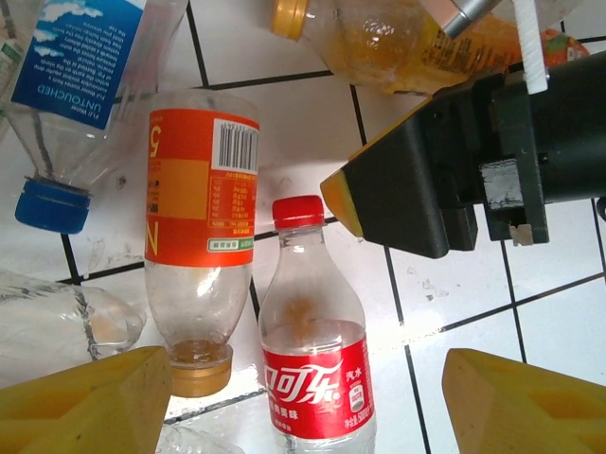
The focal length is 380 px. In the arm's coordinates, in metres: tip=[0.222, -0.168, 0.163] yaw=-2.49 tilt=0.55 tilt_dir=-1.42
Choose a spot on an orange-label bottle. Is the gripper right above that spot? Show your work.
Orange-label bottle: at (199, 227)
Going straight down, the gripper lands at: (245, 295)
Gap right in the image ≈ -0.025 m
Gap up in the image ≈ 0.037 m
Image right, in the arm's axes = (cos(yaw), sin(yaw)) = (cos(-2.49), sin(-2.49)) = (-0.795, -0.606)
Image up, in the arm's axes = (-sin(yaw), cos(yaw)) = (0.606, -0.795)
Move = gap right * image right + gap up * image up = -0.025 * (-0.795, -0.606) + 0.037 * (0.606, -0.795) = (0.042, -0.014) m
New position = tip + move = (0.222, -0.168) + (0.042, -0.014) = (0.264, -0.182) m
Distance to move = sqrt(0.042^2 + (-0.014)^2) = 0.044 m
Lined up (within 0.02 m)? 0.044 >= 0.02, so no
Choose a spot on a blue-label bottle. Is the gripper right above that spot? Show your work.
Blue-label bottle: at (75, 66)
Going straight down, the gripper lands at: (245, 295)
Gap right in the image ≈ -0.080 m
Gap up in the image ≈ 0.110 m
Image right, in the arm's axes = (cos(yaw), sin(yaw)) = (cos(-2.49), sin(-2.49)) = (-0.795, -0.606)
Image up, in the arm's axes = (-sin(yaw), cos(yaw)) = (0.606, -0.795)
Move = gap right * image right + gap up * image up = -0.080 * (-0.795, -0.606) + 0.110 * (0.606, -0.795) = (0.130, -0.039) m
New position = tip + move = (0.222, -0.168) + (0.130, -0.039) = (0.352, -0.207) m
Distance to move = sqrt(0.130^2 + (-0.039)^2) = 0.136 m
Lined up (within 0.02 m)? 0.136 >= 0.02, so no
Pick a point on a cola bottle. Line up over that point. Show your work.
Cola bottle: at (313, 359)
Going straight down, the gripper lands at: (245, 295)
Gap right in the image ≈ 0.033 m
Gap up in the image ≈ -0.031 m
Image right, in the arm's axes = (cos(yaw), sin(yaw)) = (cos(-2.49), sin(-2.49)) = (-0.795, -0.606)
Image up, in the arm's axes = (-sin(yaw), cos(yaw)) = (0.606, -0.795)
Move = gap right * image right + gap up * image up = 0.033 * (-0.795, -0.606) + (-0.031) * (0.606, -0.795) = (-0.045, 0.005) m
New position = tip + move = (0.222, -0.168) + (-0.045, 0.005) = (0.177, -0.163) m
Distance to move = sqrt((-0.045)^2 + 0.005^2) = 0.045 m
Lined up before the move (within 0.02 m)? 0.045 >= 0.02, so no
